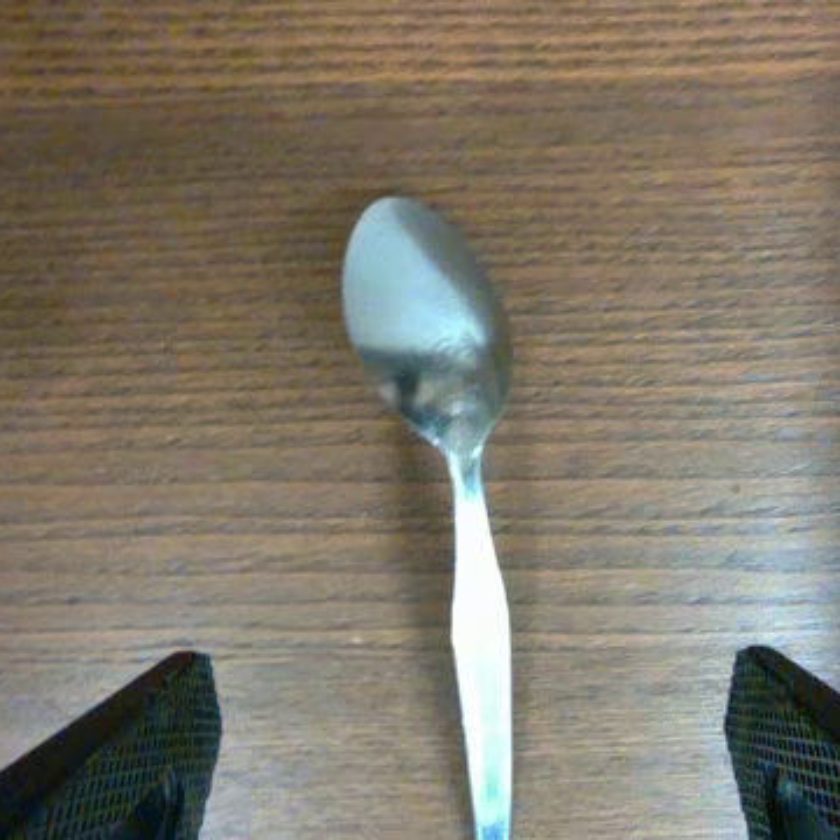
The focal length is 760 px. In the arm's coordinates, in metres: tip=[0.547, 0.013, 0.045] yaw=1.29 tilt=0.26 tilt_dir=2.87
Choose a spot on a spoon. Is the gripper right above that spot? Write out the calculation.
Spoon: at (425, 323)
Going straight down, the gripper lands at: (474, 557)
Error right in the picture: about -0.008 m
Error up in the picture: about 0.043 m
Picture right, in the arm's axes = (cos(yaw), sin(yaw)) = (cos(1.29), sin(1.29)) = (0.277, 0.961)
Picture up, in the arm's axes = (-sin(yaw), cos(yaw)) = (-0.961, 0.277)
Move = error right * picture right + error up * picture up = -0.008 * (0.277, 0.961) + 0.043 * (-0.961, 0.277) = (-0.044, 0.004) m
Goal = tip + move = (0.547, 0.013) + (-0.044, 0.004) = (0.503, 0.017) m
Distance to move = sqrt((-0.044)^2 + 0.004^2) = 0.044 m
Lined up (within 0.02 m)? 0.044 >= 0.02, so no
